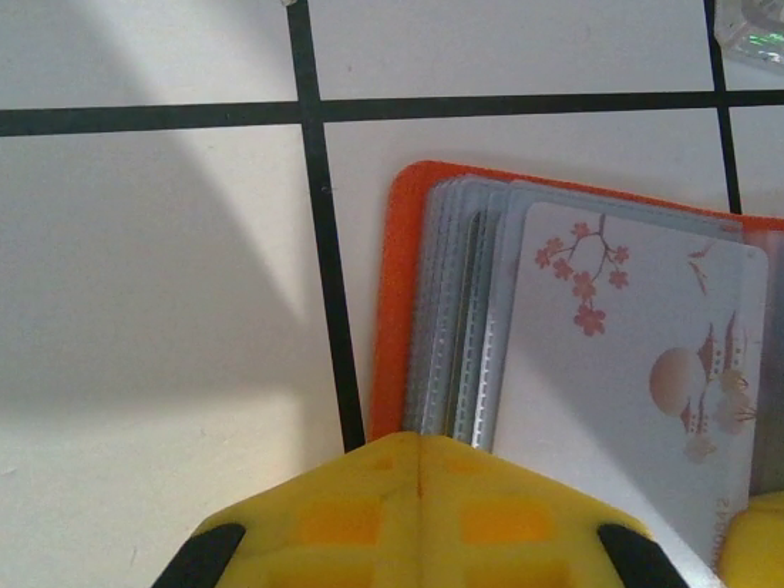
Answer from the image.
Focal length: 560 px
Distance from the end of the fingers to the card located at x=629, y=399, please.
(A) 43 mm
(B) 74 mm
(A) 43 mm

